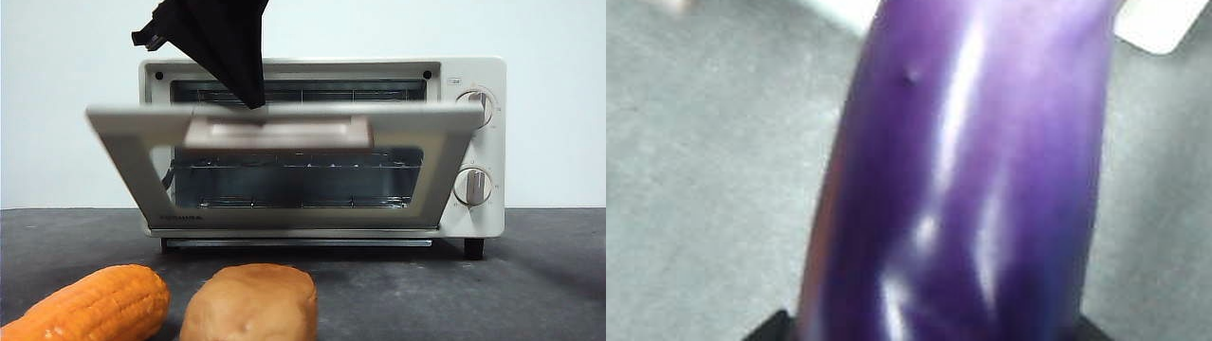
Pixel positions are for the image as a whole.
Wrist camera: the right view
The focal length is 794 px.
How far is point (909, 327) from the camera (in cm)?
8.0
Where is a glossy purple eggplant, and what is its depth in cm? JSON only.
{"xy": [974, 163], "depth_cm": 8.3}
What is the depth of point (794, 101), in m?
0.37
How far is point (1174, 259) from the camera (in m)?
0.35
